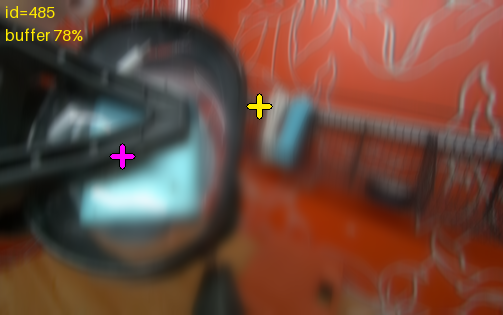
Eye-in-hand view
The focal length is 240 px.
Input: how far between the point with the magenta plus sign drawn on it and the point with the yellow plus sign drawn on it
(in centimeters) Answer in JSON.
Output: {"estimate_cm": 62.0}
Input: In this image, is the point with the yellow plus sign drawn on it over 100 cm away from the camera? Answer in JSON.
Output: {"estimate": false}
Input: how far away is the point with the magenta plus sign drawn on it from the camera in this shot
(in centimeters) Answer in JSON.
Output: {"estimate_cm": 8.2}
